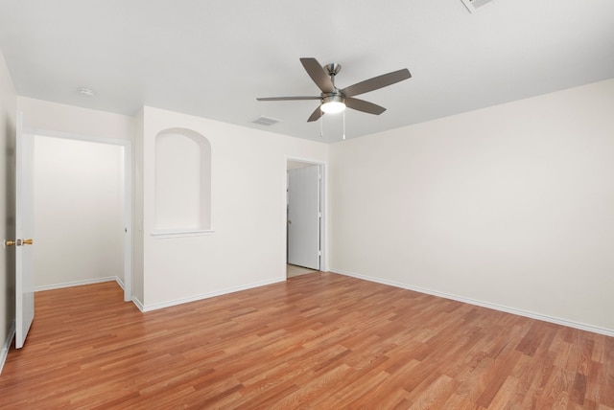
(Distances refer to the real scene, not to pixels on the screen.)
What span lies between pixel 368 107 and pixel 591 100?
93.1 inches

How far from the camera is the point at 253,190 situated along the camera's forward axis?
4.66 m

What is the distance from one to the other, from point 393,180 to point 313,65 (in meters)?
3.11

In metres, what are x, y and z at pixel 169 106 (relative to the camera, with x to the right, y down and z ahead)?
(-1.72, -1.23, 3.65)

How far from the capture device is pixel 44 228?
451 centimetres

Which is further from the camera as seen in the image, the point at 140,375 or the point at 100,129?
the point at 100,129

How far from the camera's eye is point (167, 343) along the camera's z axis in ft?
8.98

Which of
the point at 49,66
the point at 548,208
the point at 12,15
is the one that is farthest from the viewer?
the point at 548,208

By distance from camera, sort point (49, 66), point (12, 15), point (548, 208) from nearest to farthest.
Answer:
1. point (12, 15)
2. point (49, 66)
3. point (548, 208)

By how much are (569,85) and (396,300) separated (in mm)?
3118

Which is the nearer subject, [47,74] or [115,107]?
[47,74]

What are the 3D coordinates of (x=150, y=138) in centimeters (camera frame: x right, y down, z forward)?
(-196, -83, 364)

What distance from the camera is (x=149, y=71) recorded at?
8.80 feet

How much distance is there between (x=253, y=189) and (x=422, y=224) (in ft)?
8.71

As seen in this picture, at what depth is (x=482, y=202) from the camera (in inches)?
149

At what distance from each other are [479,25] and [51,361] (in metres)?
4.19

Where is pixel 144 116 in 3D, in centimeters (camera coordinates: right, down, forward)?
(-200, -109, 360)

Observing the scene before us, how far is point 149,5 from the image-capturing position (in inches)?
71.6

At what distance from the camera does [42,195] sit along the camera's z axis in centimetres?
450

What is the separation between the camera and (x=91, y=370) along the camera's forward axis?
229cm

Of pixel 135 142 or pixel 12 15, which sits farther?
pixel 135 142

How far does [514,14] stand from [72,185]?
19.4ft

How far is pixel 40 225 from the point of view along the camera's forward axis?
4488mm
